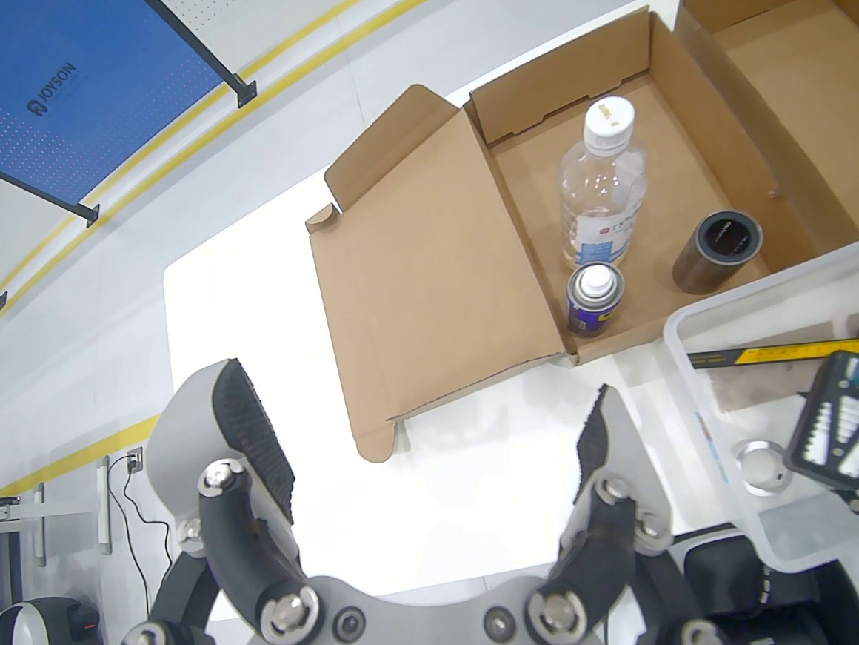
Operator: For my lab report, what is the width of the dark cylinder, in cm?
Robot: About 5.0 centimetres
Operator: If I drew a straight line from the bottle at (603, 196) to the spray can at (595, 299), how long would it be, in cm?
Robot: About 7.6 centimetres
